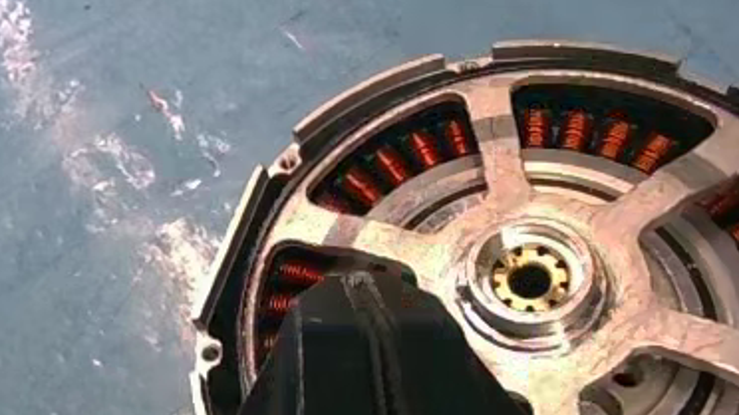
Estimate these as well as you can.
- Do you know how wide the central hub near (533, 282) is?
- 1.9 cm
